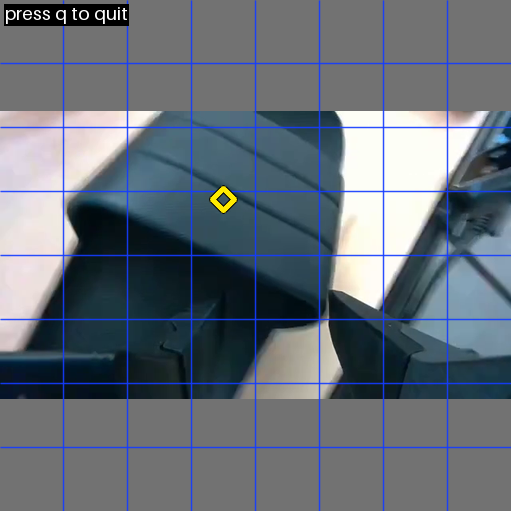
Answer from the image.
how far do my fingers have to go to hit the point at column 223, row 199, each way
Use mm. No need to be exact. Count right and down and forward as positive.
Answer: (-23, -42, +5)
